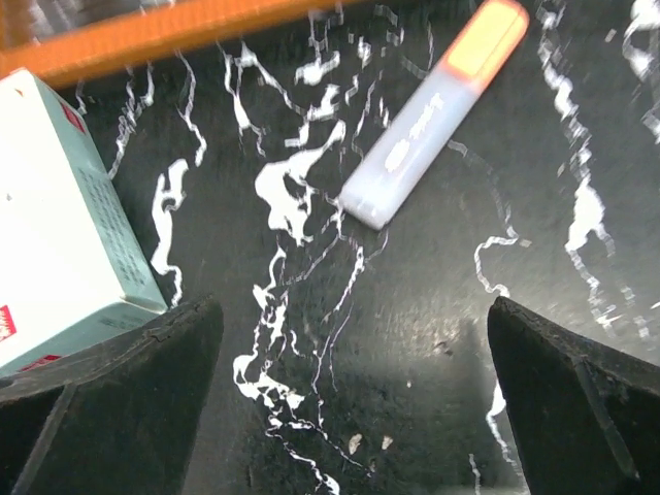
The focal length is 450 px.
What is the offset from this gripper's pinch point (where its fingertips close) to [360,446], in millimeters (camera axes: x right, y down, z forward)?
(3, 54, 14)

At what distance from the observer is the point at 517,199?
180mm

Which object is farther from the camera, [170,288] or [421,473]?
[170,288]

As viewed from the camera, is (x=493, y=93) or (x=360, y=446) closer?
(x=360, y=446)

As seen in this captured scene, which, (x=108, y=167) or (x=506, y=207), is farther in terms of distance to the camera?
(x=108, y=167)

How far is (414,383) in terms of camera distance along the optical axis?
0.166m

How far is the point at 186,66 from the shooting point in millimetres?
223

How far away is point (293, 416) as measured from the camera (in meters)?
0.169

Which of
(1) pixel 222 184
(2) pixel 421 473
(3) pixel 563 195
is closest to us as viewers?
(2) pixel 421 473

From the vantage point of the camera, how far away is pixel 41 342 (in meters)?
0.158

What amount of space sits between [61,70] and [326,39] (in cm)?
11.8

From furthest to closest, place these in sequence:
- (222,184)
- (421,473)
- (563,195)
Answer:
(222,184), (563,195), (421,473)

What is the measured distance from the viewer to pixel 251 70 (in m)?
0.217

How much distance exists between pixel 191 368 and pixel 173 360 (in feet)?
0.041

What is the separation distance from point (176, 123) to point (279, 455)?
15.3cm

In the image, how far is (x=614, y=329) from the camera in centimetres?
16.0

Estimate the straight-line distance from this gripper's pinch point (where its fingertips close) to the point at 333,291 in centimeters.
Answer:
3.2

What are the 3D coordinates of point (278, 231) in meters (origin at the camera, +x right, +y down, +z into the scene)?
(-0.021, -0.007, 0.191)

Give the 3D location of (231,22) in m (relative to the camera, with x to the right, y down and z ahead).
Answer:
(-0.043, -0.099, 0.200)

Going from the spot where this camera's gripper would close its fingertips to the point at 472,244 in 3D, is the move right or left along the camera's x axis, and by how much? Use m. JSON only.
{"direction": "right", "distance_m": 0.050}

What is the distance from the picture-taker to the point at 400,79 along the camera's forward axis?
20.4 centimetres

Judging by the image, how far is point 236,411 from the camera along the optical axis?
173 millimetres

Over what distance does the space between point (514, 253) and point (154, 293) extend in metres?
0.145

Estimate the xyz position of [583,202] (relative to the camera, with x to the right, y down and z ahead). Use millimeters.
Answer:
(104, -19, 176)

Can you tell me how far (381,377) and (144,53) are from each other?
0.172 metres

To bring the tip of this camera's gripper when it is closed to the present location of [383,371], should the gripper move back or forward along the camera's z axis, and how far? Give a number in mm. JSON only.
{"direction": "forward", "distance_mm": 20}

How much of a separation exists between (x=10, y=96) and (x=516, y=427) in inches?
8.82
